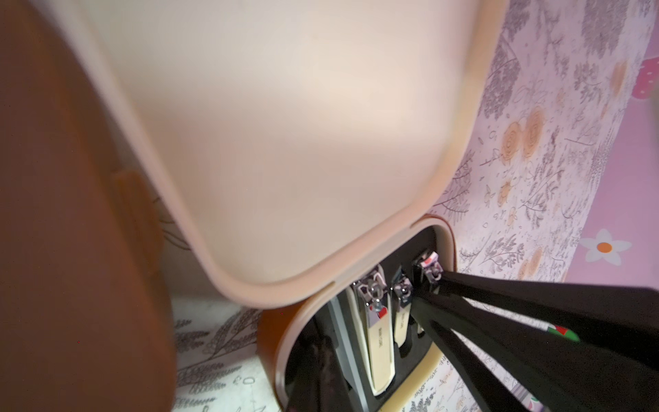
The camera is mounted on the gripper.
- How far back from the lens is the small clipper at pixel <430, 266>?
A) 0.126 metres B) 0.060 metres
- A) 0.126 metres
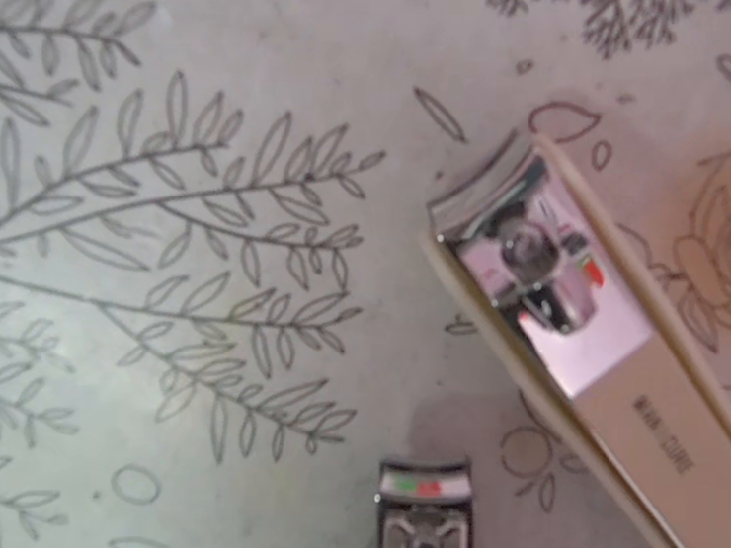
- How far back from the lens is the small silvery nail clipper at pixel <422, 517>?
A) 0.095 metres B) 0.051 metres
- A) 0.095 metres
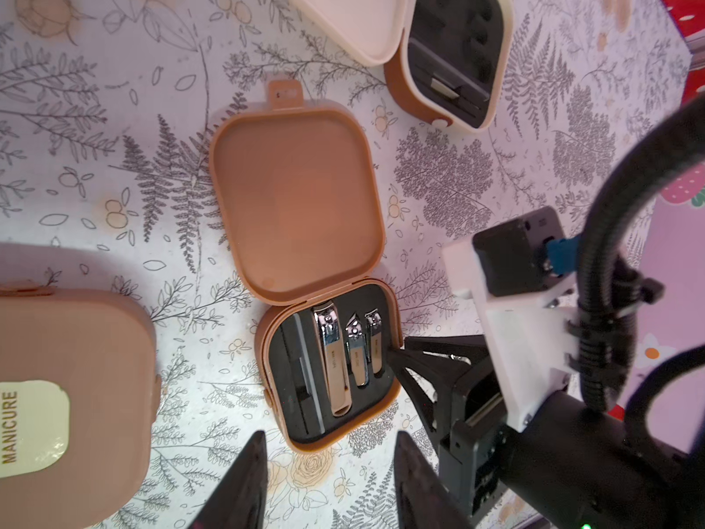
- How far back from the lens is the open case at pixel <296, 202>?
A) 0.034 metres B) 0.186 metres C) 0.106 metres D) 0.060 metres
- B) 0.186 metres
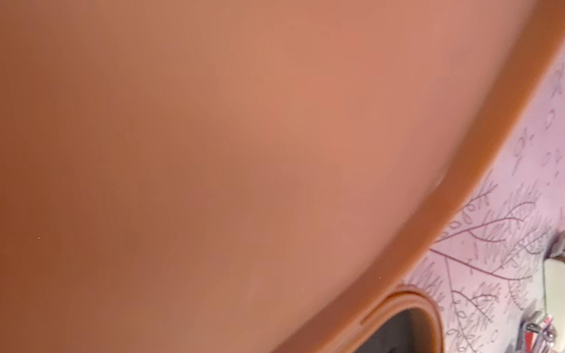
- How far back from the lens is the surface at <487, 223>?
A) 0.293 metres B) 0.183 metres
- B) 0.183 metres
